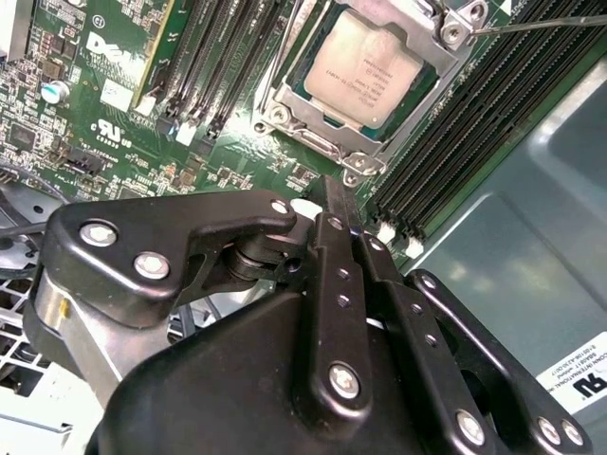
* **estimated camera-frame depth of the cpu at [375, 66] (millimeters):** 165
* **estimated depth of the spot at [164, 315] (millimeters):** 72
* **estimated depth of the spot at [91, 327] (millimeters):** 66
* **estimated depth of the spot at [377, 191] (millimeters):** 208
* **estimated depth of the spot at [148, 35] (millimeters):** 165
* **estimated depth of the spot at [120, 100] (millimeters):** 181
